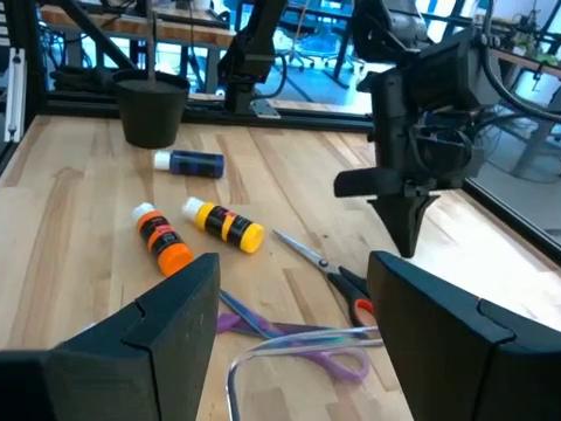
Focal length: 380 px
- point <127, 36> distance from lens: 1.413 m.
- distance from camera to point <538, 306>: 0.455 m.
- true distance point <420, 161> to point <284, 261>: 0.180 m.
- lens-to-point <420, 161> distance: 0.396 m.
- point <541, 168>-point <466, 171> closer to camera: Point <466, 171>.
